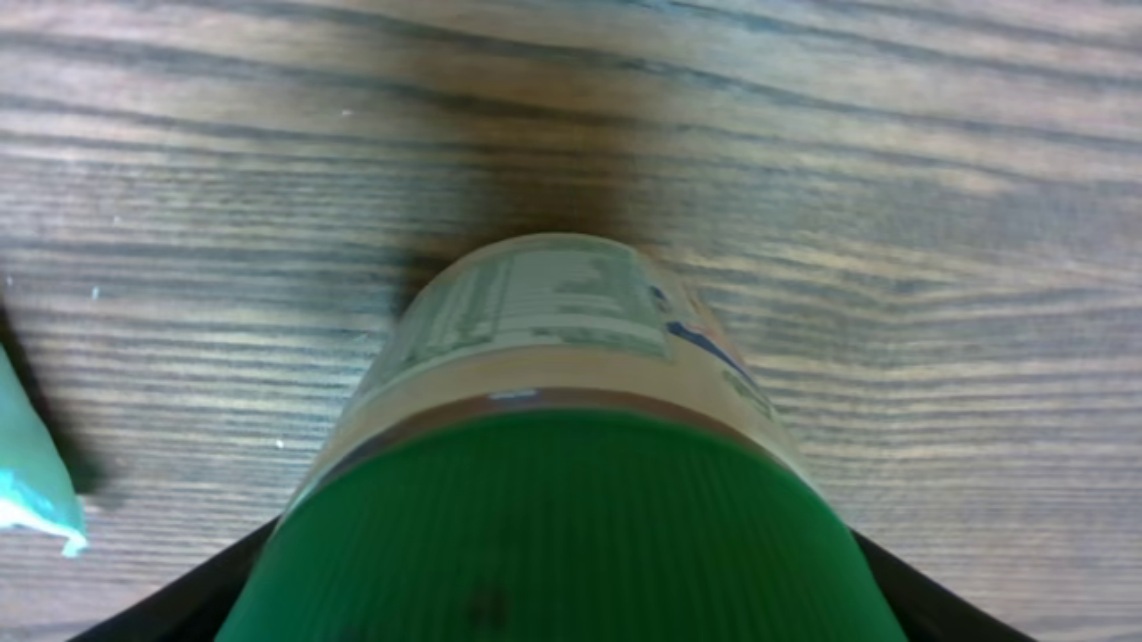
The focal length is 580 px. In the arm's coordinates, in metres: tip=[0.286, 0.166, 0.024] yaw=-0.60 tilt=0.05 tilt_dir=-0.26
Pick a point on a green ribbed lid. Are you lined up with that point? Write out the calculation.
Green ribbed lid: at (548, 525)
Going straight down, the gripper lands at: (559, 423)
Error right in the image ≈ -0.002 m
Error up in the image ≈ 0.034 m (as if seen from straight overhead; perspective puts the point's pixel below the landing spot)
Image right, in the arm's axes = (cos(yaw), sin(yaw)) = (cos(-0.60), sin(-0.60)) = (0.825, -0.565)
Image up, in the arm's axes = (-sin(yaw), cos(yaw)) = (0.565, 0.825)
Move = error right * image right + error up * image up = -0.002 * (0.825, -0.565) + 0.034 * (0.565, 0.825) = (0.018, 0.029) m
Target = tip + move = (0.286, 0.166) + (0.018, 0.029) = (0.304, 0.195) m
Distance to move = sqrt(0.018^2 + 0.029^2) = 0.034 m
Lined up (within 0.02 m)? 0.034 >= 0.02, so no
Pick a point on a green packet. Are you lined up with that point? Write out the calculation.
Green packet: at (38, 493)
Going straight down, the gripper lands at: (559, 423)
Error right in the image ≈ -0.103 m
Error up in the image ≈ -0.007 m
Image right, in the arm's axes = (cos(yaw), sin(yaw)) = (cos(-0.60), sin(-0.60)) = (0.825, -0.565)
Image up, in the arm's axes = (-sin(yaw), cos(yaw)) = (0.565, 0.825)
Move = error right * image right + error up * image up = -0.103 * (0.825, -0.565) + (-0.007) * (0.565, 0.825) = (-0.089, 0.052) m
Target = tip + move = (0.286, 0.166) + (-0.089, 0.052) = (0.197, 0.218) m
Distance to move = sqrt((-0.089)^2 + 0.052^2) = 0.103 m
Lined up (within 0.02 m)? 0.103 >= 0.02, so no
